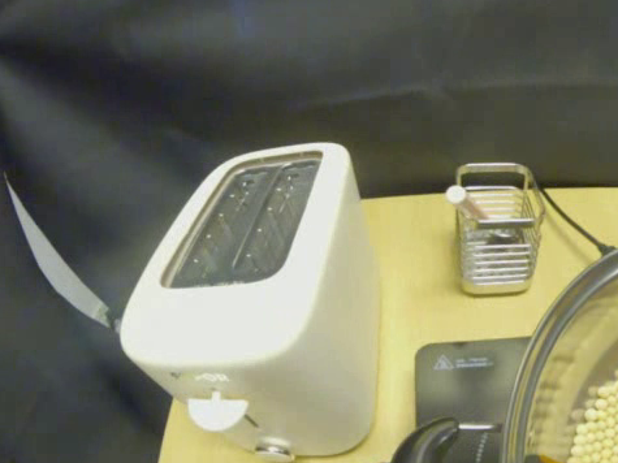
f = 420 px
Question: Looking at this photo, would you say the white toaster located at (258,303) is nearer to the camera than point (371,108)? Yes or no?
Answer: yes

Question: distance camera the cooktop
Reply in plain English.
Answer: Estimated at 24.7 centimeters.

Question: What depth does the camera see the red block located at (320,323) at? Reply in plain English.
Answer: I can't find the red block in this picture.

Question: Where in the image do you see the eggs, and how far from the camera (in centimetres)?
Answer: The camera can't see the eggs from here.

